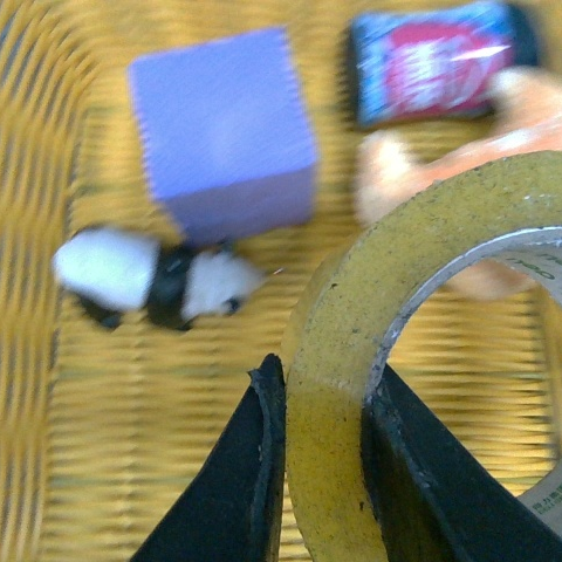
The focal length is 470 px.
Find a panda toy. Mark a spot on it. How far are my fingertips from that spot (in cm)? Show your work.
Where the fingertips would meet: at (325, 373), depth ≈ 10.2 cm
Panda toy: at (118, 272), depth ≈ 16.7 cm
Ahead = object depth - fingertip depth = 16.7 - 10.2 = 6.5 cm
Right of the fingertips ≈ -6.7 cm
Down from the fingertips ≈ -2.4 cm
Distance = √(ahead² + right² + down²) = √(6.5² + (-6.7)² + (-2.4)²) = 9.6 cm
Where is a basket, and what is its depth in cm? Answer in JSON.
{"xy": [59, 432], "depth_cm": 19.1}
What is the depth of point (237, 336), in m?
0.20
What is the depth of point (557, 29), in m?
0.21
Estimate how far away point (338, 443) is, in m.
0.09
